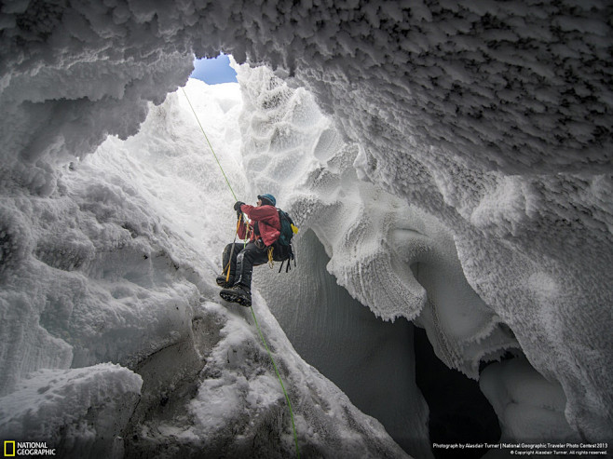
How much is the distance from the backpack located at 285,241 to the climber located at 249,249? 43 cm
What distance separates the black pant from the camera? 409 cm
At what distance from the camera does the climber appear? 425 cm
